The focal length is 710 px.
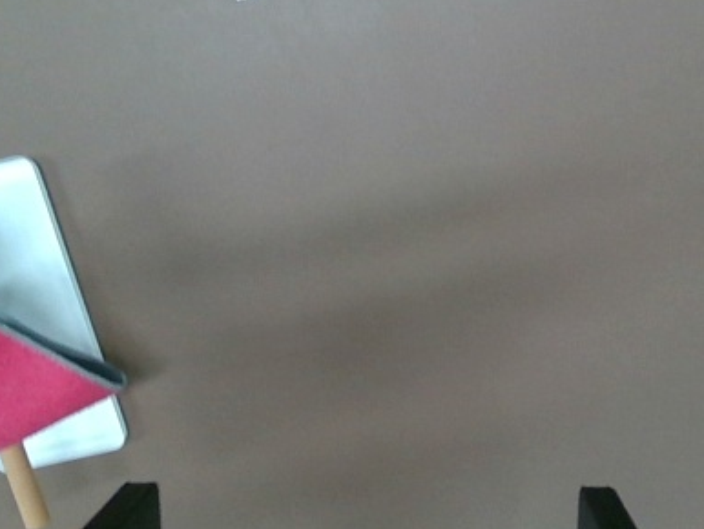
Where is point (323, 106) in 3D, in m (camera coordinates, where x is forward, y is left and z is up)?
(0.526, 0.020, 0.118)

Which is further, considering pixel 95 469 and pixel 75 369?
pixel 95 469

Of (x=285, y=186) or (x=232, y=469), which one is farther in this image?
(x=232, y=469)

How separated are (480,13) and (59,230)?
35.5cm

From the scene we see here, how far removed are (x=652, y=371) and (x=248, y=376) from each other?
0.333m

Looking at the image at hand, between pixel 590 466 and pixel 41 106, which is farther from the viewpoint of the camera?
pixel 590 466

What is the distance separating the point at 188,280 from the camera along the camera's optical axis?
56.2 cm

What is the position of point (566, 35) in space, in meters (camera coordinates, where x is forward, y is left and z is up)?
(0.508, -0.160, 0.171)

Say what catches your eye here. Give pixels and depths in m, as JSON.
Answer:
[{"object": "tray", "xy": [10, 243], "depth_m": 0.555}]

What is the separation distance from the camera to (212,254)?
21.92 inches

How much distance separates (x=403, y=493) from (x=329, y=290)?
18.9 centimetres

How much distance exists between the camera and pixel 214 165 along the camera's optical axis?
1.769 feet

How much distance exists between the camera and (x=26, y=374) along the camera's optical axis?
1.539 ft

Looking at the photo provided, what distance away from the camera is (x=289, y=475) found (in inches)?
23.75

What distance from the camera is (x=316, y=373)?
1.903 feet

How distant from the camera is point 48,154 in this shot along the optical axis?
540 millimetres

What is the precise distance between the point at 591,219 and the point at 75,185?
39.6cm

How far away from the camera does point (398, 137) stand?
53.1cm
